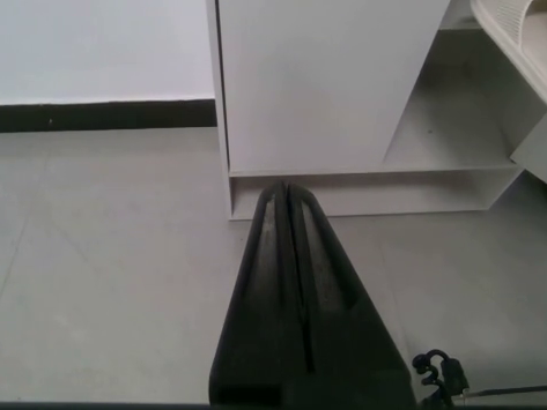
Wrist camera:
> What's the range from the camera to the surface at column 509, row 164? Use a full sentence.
The surface at column 509, row 164 lies at roughly 22.8 in from the camera.
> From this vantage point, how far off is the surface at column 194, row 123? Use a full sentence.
The camera sees the surface at column 194, row 123 at a depth of 30.0 in.
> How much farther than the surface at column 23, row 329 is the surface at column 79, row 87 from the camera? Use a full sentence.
The additional distance from the camera to the surface at column 79, row 87, beyond the surface at column 23, row 329, is 6.0 in.
